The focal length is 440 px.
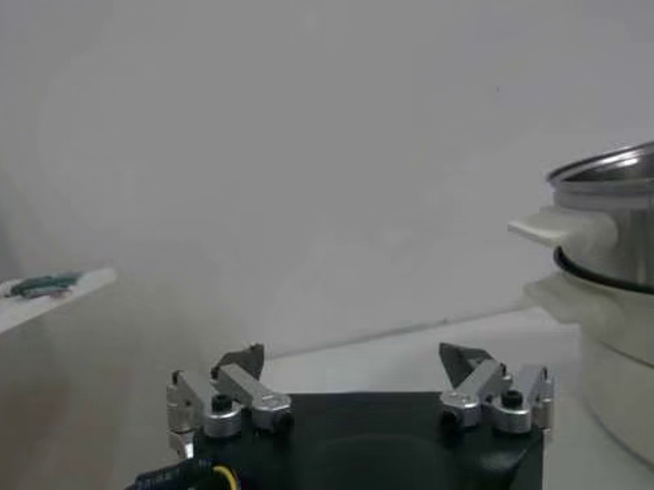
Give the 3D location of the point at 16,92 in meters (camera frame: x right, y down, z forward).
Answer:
(-0.464, -0.227, 0.654)

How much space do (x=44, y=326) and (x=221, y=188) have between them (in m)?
0.40

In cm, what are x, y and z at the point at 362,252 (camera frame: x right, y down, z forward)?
(5.5, 1.1, 67.0)

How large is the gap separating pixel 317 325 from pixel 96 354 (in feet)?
1.26

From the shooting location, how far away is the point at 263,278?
0.69 meters

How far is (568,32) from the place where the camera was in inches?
23.20

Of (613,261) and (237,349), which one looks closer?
(613,261)

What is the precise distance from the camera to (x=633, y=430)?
319mm

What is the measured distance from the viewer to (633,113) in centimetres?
60.2

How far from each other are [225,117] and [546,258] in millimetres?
518

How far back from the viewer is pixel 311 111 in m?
0.63

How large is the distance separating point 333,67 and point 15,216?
551 millimetres

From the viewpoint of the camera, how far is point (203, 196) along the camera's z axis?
66.8 centimetres

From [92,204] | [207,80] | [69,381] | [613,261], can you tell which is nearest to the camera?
[613,261]

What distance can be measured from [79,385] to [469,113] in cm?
77.4

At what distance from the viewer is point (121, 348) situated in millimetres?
733

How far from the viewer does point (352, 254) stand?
0.67m

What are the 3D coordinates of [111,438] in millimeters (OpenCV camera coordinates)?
(-385, 346, 773)

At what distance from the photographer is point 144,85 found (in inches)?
25.16

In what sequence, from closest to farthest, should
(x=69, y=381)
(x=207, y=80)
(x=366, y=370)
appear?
(x=366, y=370), (x=207, y=80), (x=69, y=381)

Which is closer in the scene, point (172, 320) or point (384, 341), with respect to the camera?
point (384, 341)

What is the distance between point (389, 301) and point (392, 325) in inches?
1.56

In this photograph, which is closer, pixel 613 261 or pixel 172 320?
pixel 613 261
